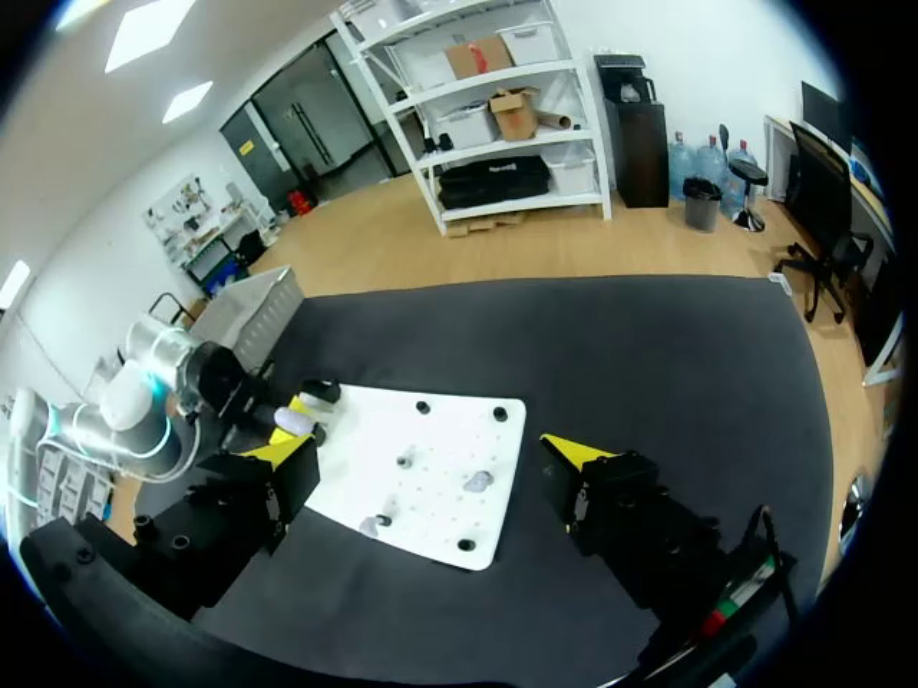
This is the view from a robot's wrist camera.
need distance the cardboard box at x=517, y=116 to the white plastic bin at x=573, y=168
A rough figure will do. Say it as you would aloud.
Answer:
forty-six centimetres
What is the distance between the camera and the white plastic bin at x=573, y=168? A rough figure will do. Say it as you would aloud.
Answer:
one hundred forty-four centimetres
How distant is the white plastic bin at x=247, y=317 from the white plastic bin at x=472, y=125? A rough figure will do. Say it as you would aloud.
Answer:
one hundred forty-six centimetres
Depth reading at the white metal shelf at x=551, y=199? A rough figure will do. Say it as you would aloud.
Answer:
one hundred sixty-three centimetres
